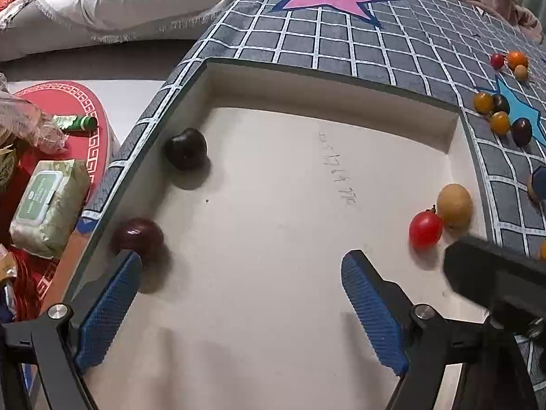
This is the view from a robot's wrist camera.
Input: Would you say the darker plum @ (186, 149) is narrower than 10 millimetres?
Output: No.
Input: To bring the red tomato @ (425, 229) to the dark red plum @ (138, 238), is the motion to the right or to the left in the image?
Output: left
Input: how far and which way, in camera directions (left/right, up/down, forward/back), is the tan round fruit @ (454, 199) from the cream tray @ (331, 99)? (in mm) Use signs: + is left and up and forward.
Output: -60, -72, -66
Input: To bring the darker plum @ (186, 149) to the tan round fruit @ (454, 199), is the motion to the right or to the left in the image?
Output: right
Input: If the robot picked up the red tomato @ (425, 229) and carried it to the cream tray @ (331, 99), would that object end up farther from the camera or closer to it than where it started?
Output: farther
